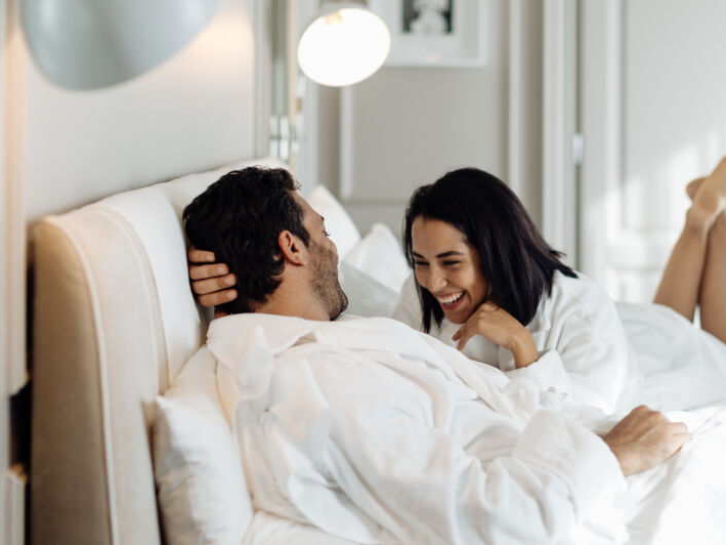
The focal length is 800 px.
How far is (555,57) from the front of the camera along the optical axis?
3.17 m

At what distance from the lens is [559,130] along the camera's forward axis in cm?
320

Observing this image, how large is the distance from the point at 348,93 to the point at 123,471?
2.63m

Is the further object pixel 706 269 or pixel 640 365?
pixel 706 269

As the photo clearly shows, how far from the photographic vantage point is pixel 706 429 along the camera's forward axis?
1.18m

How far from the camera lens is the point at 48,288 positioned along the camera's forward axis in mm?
765

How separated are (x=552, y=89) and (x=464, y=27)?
43 cm

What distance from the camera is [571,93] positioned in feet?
10.6

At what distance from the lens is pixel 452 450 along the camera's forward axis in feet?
2.86

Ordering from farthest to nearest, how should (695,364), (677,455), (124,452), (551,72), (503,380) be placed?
1. (551,72)
2. (695,364)
3. (503,380)
4. (677,455)
5. (124,452)

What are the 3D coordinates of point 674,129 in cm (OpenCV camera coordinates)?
(126, -58, 321)

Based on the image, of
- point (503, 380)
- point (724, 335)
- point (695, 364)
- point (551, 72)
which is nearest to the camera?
point (503, 380)

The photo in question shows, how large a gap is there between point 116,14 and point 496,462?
62cm

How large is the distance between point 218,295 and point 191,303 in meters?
0.06

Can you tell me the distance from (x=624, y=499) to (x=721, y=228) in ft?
4.52

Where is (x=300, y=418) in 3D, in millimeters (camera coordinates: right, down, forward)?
(-67, 157, 862)

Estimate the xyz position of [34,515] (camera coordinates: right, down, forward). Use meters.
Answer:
(-0.32, 0.24, 0.79)

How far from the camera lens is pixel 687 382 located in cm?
163

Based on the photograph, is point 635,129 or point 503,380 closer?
point 503,380

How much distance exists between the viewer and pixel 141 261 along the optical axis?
866mm

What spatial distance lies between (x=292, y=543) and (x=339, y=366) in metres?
0.21

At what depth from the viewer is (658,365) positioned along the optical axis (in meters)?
1.74

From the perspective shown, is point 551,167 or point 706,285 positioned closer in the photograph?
point 706,285
